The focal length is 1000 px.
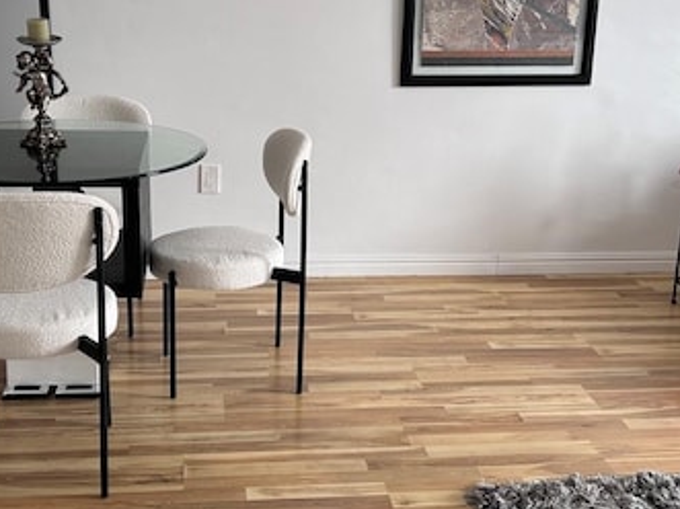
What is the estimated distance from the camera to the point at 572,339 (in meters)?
3.80

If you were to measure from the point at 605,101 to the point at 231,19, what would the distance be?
5.38 feet

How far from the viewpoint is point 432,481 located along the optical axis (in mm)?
2771

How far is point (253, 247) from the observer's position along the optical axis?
3185mm

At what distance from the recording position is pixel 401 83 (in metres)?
4.18

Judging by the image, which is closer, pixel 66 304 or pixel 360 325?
pixel 66 304

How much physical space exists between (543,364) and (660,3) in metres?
1.71

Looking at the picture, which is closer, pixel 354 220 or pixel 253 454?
pixel 253 454

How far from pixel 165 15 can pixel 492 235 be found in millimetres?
1700

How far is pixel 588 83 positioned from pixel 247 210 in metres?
1.55

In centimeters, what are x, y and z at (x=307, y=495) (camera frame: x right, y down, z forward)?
(-9, 64, 268)

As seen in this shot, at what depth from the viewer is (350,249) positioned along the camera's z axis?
4.39 meters

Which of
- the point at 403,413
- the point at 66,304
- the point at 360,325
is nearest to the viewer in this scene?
the point at 66,304

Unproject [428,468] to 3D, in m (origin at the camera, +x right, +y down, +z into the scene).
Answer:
(0.25, 0.60, 2.83)

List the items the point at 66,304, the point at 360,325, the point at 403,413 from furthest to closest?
the point at 360,325 → the point at 403,413 → the point at 66,304

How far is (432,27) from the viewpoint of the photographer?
13.5 feet

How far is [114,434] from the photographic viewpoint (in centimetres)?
296

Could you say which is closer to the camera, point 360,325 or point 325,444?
point 325,444

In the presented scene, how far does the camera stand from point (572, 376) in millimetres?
3475

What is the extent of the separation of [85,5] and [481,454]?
2.33 meters

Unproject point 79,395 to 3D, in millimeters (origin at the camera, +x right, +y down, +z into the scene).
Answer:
(-828, 446, 3173)

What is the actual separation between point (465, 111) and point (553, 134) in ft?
1.34

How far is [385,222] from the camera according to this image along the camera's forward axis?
4.37 m
